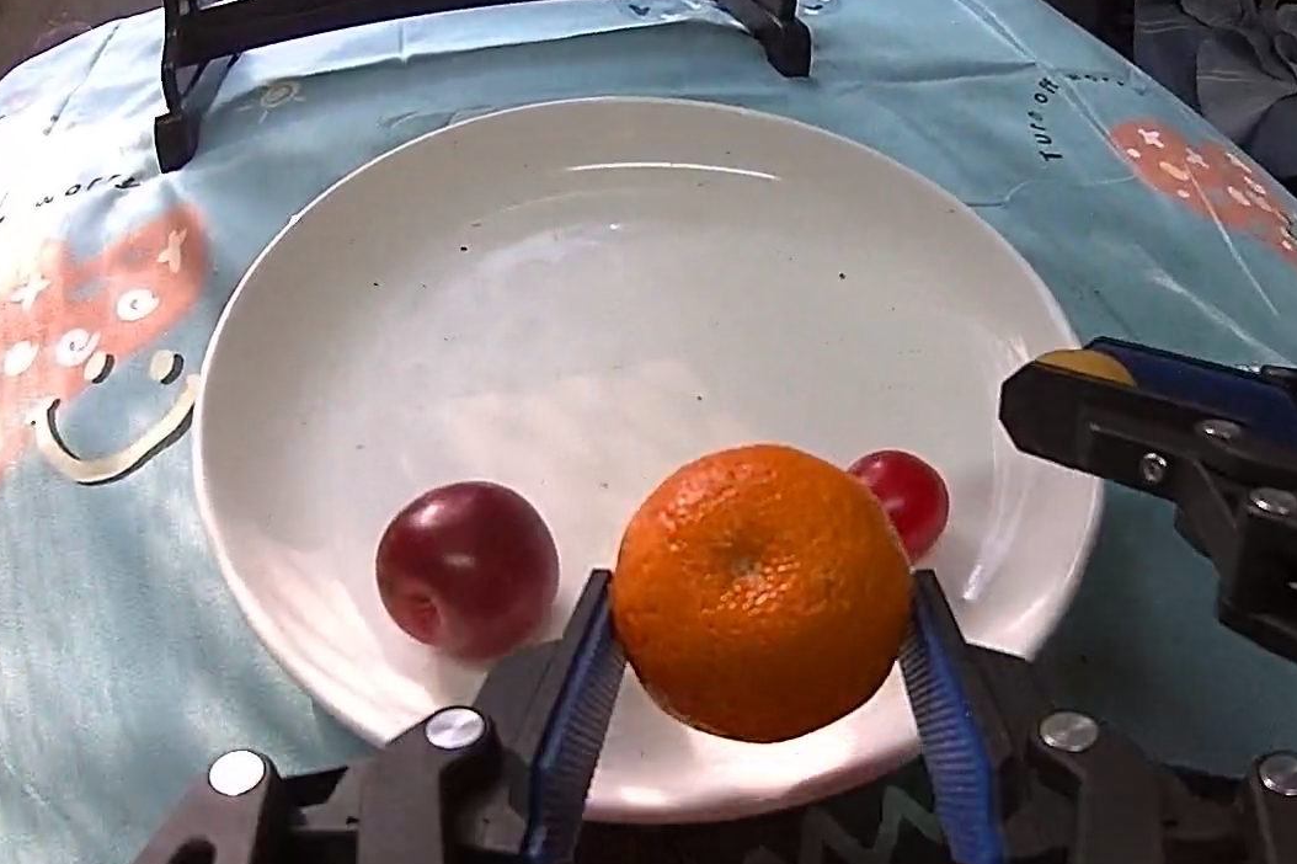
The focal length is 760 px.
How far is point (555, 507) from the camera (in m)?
0.19
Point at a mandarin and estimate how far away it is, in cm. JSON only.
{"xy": [763, 595], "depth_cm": 9.8}
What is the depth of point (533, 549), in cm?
15.0
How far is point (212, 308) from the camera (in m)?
0.22
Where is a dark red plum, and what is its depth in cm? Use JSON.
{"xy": [468, 568], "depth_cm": 14.0}
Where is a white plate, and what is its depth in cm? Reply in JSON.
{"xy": [564, 303], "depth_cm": 24.3}
